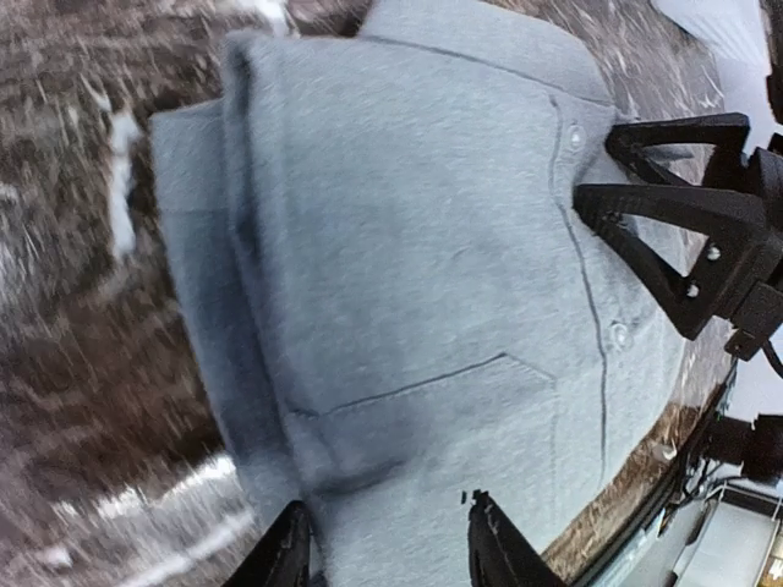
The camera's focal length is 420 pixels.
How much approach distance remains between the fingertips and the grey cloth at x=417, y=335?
47 mm
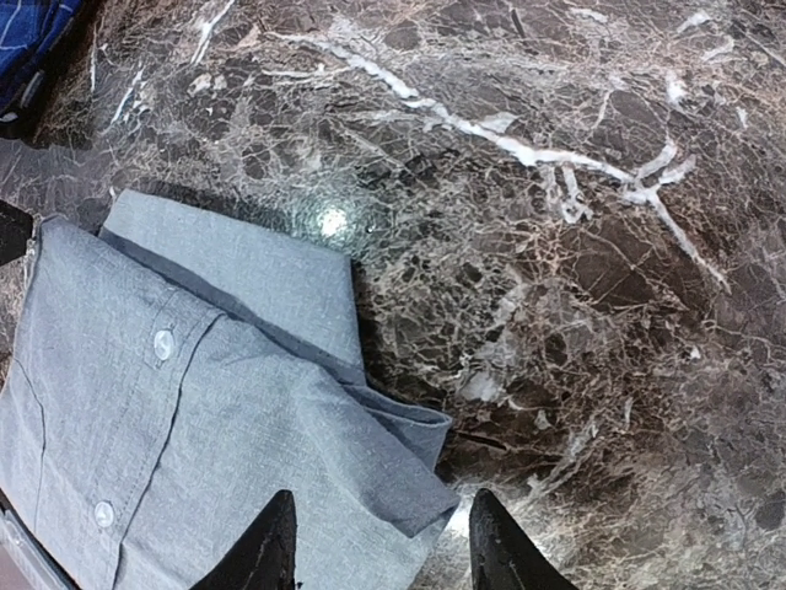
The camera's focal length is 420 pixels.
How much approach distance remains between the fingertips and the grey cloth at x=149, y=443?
44 mm
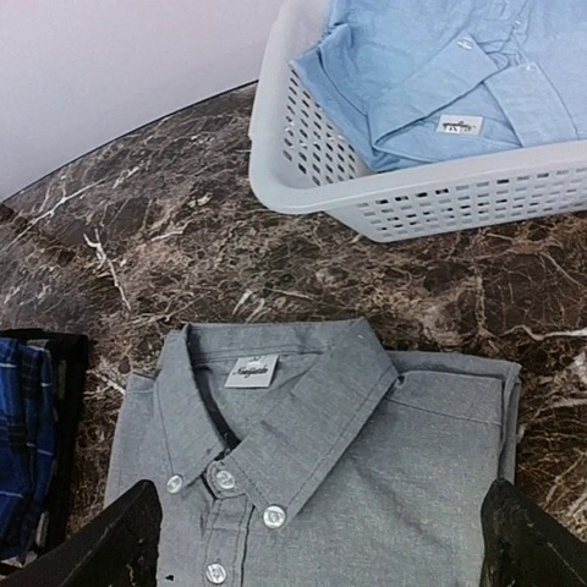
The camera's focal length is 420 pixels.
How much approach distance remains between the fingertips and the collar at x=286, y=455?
89 mm
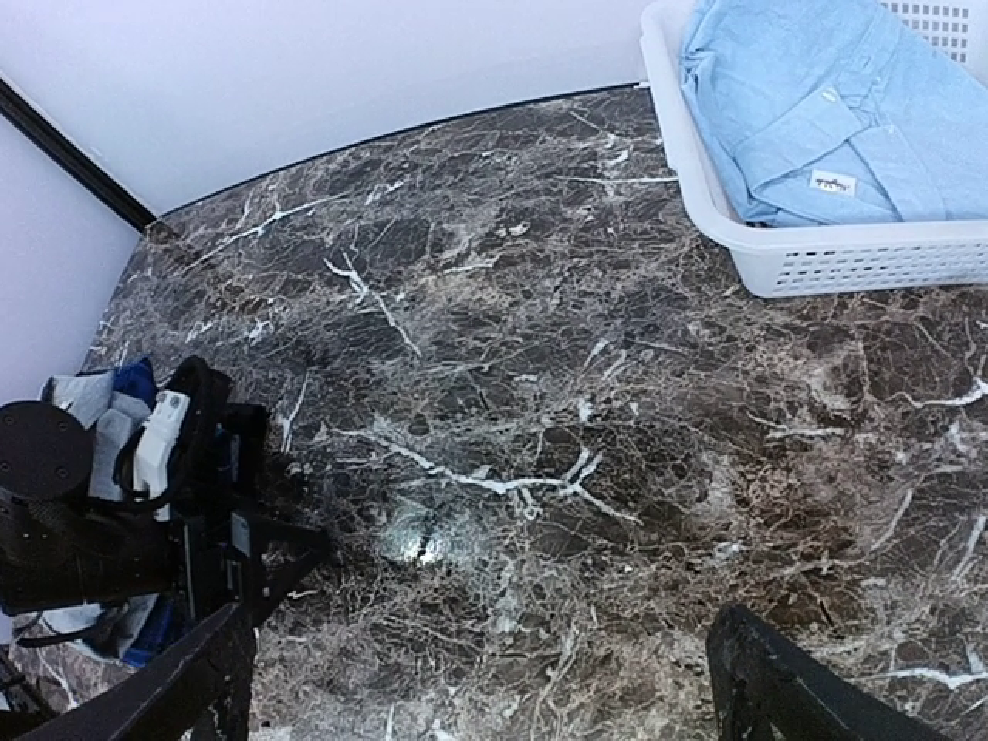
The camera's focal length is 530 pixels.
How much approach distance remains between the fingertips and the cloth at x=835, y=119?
296 mm
